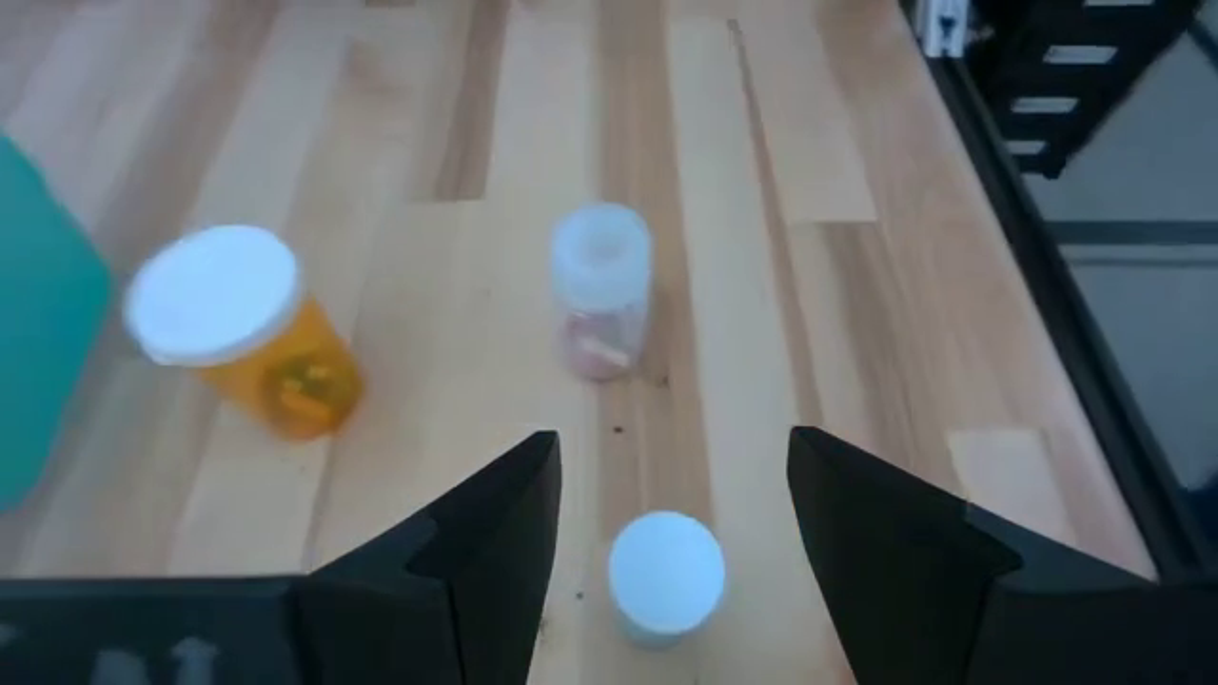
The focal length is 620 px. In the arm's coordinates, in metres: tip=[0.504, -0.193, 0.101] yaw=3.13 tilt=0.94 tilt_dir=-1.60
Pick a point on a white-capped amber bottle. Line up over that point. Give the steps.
White-capped amber bottle: pixel (286, 371)
Spot straight below the gripper: (654, 526)
Offset right in the picture ≈ -0.108 m
Offset up in the picture ≈ 0.052 m
Picture right, in the arm's axes = (cos(yaw), sin(yaw)) = (cos(3.13), sin(3.13)) = (-1.000, 0.012)
Picture up, in the arm's axes = (-sin(yaw), cos(yaw)) = (-0.012, -1.000)
Move = offset right × picture right + offset up × picture up = -0.108 × (-1.000, 0.012) + 0.052 × (-0.012, -1.000) = (0.107, -0.053) m
Goal = tip + move = (0.504, -0.193) + (0.107, -0.053) = (0.611, -0.246) m
Length of the move = √(0.107² + (-0.053)²) = 0.119 m
Lined up to begin with (within 0.02 m)? 0.119 ≥ 0.02, so no
